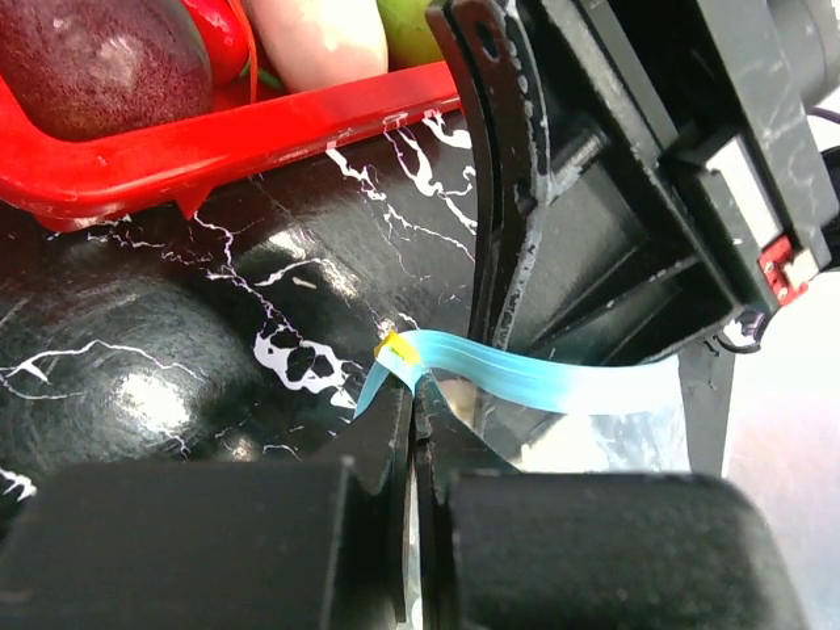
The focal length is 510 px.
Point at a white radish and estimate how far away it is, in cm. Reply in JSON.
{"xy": [322, 42], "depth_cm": 20.4}
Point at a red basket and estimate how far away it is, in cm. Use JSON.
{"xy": [74, 184], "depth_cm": 11.1}
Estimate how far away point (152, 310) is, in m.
0.19
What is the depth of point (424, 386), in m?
0.12
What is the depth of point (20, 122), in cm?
10.7
